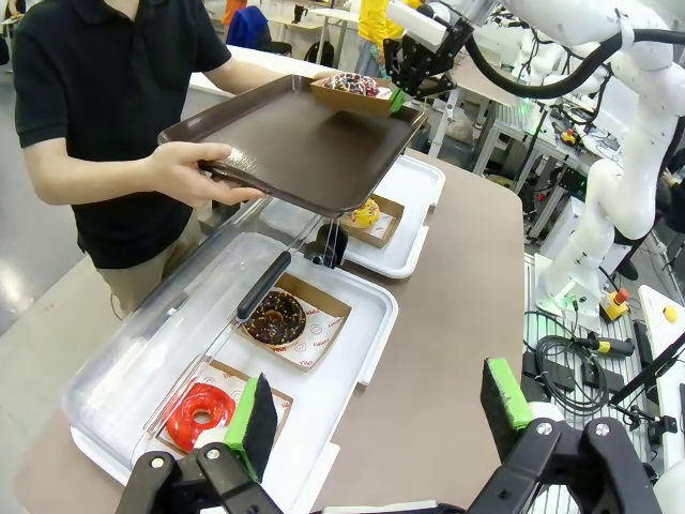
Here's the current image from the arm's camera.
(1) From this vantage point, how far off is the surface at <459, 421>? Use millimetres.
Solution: Maybe 518mm.
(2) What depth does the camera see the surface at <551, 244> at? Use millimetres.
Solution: Around 2293mm.
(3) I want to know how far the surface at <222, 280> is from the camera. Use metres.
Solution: Around 0.604m.
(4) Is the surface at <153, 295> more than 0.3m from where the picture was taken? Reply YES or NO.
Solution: YES
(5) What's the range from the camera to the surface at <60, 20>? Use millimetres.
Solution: Approximately 346mm.
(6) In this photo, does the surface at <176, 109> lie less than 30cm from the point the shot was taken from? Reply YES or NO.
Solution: NO
